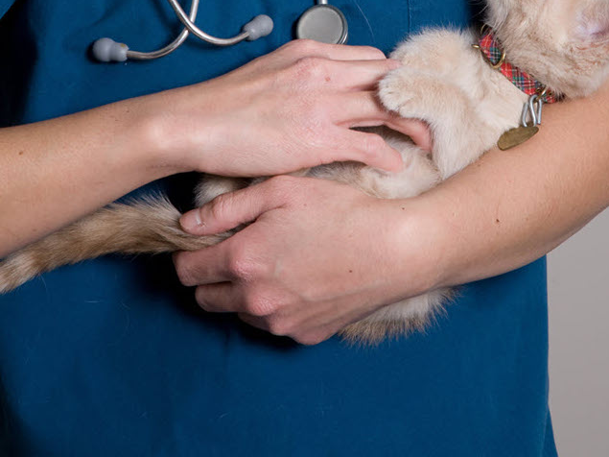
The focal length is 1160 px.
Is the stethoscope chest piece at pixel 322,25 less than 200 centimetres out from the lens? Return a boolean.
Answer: True
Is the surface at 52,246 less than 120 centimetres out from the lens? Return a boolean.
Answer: True
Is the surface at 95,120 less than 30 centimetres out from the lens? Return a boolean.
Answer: False
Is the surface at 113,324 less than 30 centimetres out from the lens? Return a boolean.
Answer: False
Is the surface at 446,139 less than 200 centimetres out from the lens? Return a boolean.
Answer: True
